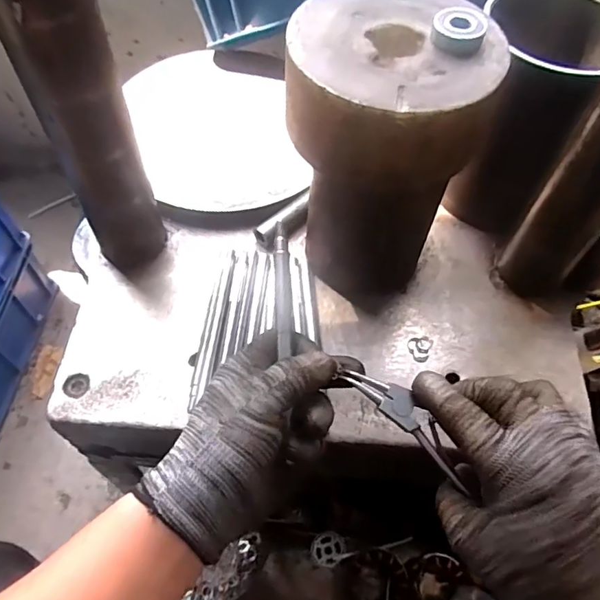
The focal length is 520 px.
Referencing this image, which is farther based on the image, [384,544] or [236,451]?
[384,544]

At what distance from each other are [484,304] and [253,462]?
0.293 meters

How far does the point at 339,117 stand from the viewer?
32.2 centimetres

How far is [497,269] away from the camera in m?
0.513

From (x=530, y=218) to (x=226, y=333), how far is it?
28.6 cm

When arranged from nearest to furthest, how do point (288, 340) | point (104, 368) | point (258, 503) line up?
point (258, 503)
point (288, 340)
point (104, 368)

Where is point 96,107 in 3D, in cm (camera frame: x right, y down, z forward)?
(-14.8, -13.9, 37.8)

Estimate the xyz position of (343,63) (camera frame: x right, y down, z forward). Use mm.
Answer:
(28, -150, 330)

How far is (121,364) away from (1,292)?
49.6 centimetres

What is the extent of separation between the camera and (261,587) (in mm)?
739

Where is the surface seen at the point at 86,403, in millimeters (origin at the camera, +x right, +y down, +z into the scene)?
(-178, 87, 433)

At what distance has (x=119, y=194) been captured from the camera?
43.9 centimetres

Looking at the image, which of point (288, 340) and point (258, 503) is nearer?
point (258, 503)

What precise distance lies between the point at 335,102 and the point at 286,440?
21.1 cm

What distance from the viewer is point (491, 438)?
0.951 feet

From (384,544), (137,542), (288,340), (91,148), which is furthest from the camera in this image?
(384,544)

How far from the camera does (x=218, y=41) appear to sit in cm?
62.3

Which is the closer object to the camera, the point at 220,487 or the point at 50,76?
the point at 220,487

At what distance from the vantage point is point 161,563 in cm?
28.5

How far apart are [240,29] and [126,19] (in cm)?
45.4

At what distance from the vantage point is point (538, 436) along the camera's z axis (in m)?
0.290

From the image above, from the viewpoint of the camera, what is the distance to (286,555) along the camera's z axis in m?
0.762

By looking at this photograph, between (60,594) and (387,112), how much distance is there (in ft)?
1.064
